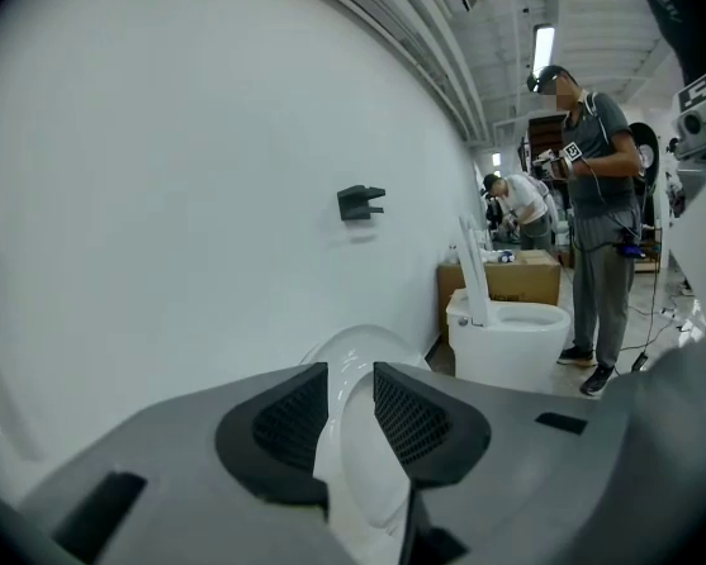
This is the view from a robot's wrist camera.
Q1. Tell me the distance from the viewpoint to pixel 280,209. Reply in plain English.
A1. Relative to the camera, pixel 280,209 sits at a depth of 46.3 centimetres.

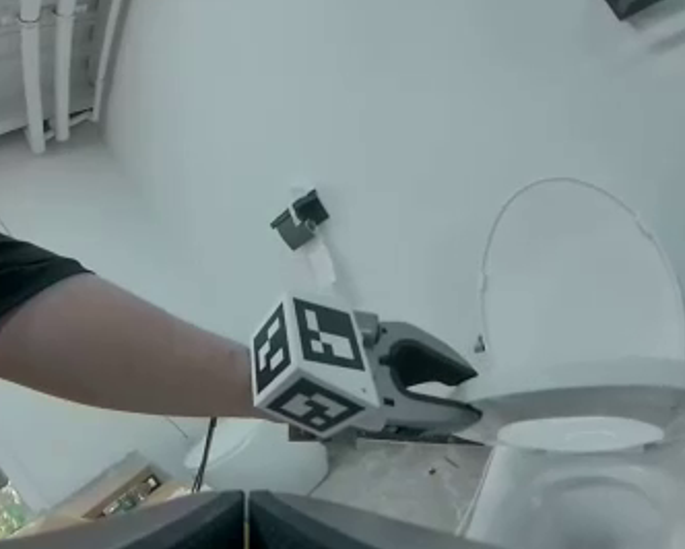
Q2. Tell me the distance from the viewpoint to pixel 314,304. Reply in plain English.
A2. Relative to the camera, pixel 314,304 sits at a depth of 23.0 centimetres.

